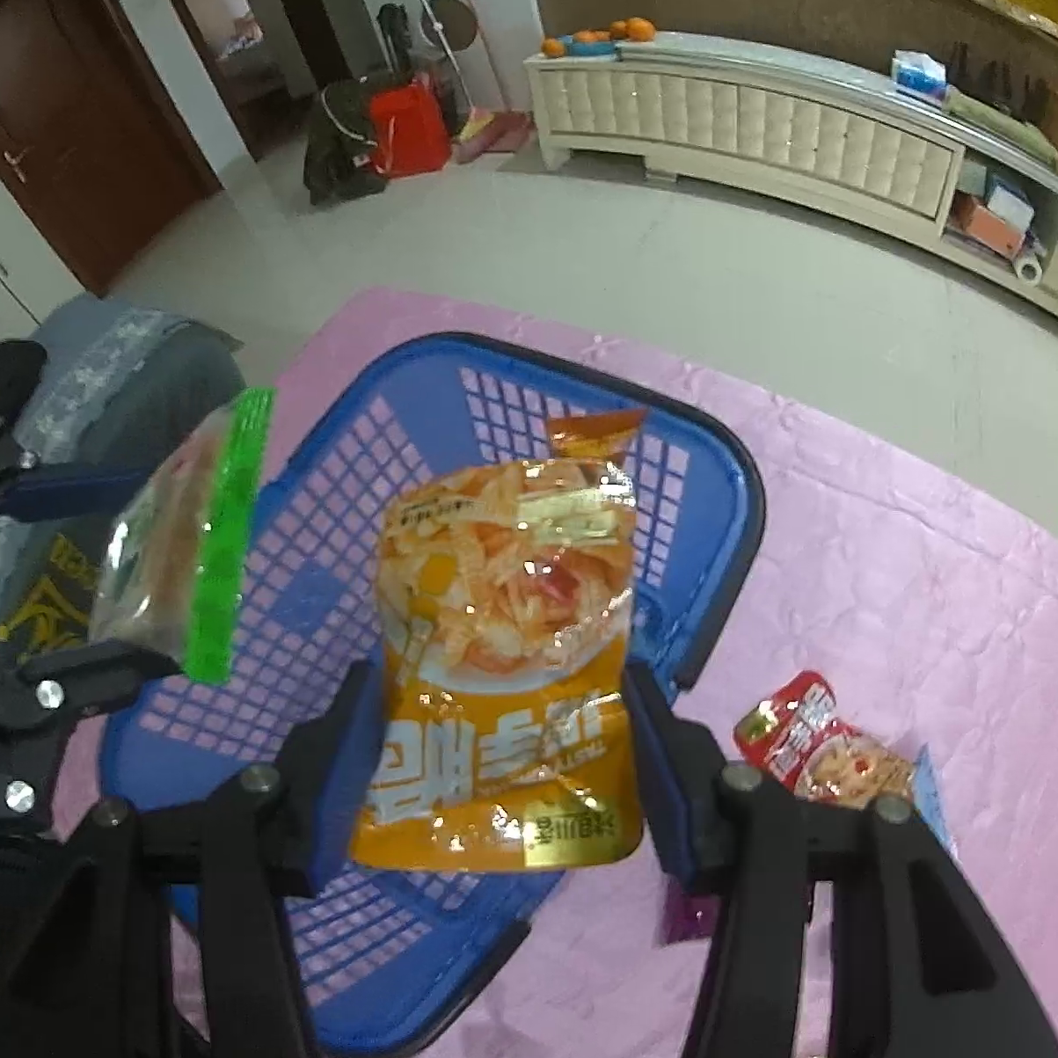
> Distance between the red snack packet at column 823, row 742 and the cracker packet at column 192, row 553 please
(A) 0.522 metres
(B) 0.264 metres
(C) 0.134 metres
B
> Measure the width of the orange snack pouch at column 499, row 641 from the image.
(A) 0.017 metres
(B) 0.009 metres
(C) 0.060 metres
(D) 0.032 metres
C
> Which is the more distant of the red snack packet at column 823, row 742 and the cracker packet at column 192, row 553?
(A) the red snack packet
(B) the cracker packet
A
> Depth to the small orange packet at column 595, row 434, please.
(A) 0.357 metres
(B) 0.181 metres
B
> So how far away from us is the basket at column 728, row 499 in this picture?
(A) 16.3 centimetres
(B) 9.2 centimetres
A
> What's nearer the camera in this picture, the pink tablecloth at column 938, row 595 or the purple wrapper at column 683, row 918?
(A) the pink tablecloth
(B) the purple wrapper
B
